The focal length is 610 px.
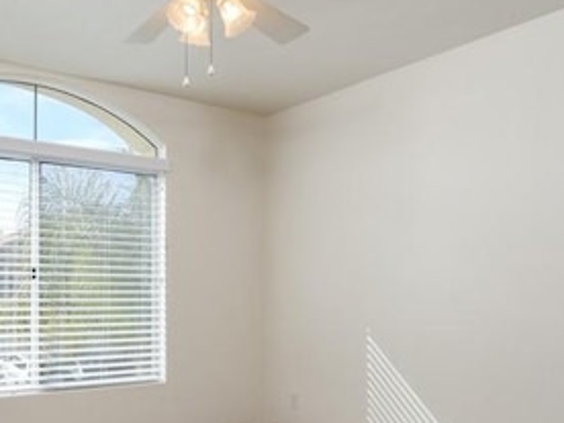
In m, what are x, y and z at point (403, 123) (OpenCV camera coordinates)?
(0.71, -0.52, 4.06)

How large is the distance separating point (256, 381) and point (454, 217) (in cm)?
202

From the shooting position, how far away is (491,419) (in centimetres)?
344

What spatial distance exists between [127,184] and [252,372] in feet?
5.82

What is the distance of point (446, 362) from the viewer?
366 cm

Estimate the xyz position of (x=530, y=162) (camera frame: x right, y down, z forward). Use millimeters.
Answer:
(1224, -228, 3468)

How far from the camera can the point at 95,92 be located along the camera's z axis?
4029 millimetres

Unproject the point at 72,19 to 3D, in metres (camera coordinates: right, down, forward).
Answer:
(-1.08, -0.98, 3.09)

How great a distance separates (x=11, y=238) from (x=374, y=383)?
2507 millimetres

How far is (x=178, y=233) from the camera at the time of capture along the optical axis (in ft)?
14.5

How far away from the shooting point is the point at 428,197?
3890mm

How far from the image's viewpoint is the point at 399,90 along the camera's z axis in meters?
4.10

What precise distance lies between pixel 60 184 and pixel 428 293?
7.90 feet

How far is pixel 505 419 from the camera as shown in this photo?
339 cm

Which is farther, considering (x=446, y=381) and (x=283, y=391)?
(x=283, y=391)

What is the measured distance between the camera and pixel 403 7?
3.25 m

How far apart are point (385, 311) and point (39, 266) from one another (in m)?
2.24

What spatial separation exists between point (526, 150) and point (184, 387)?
8.64 feet

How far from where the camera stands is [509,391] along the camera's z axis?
11.1 feet

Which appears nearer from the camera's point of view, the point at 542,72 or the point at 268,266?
the point at 542,72

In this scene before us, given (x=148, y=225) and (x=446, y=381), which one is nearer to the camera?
(x=446, y=381)
